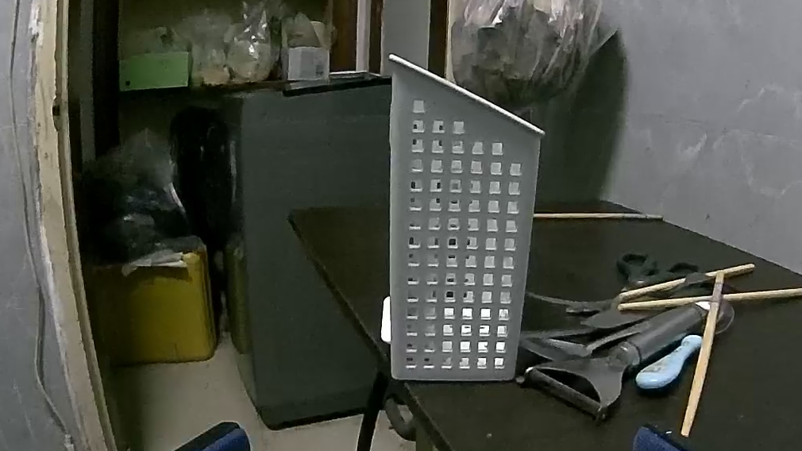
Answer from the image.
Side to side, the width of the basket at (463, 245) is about 76mm.
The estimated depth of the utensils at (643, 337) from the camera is 367mm.
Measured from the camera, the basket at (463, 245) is 314mm away.
